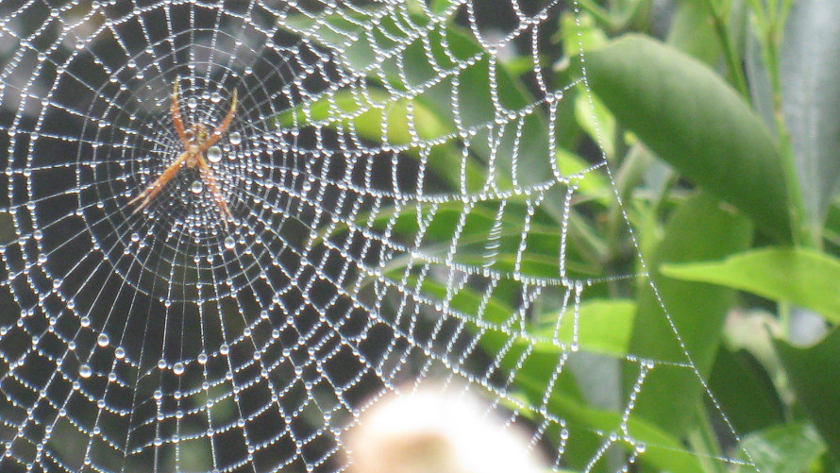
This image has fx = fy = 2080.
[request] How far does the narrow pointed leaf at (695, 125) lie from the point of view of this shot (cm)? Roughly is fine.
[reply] The range from the camera to the narrow pointed leaf at (695, 125) is 48 cm.
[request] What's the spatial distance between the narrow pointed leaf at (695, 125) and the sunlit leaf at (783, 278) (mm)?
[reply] The estimated distance from the sunlit leaf at (783, 278) to the narrow pointed leaf at (695, 125) is 41 mm.
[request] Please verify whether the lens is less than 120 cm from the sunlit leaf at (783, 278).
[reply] Yep.
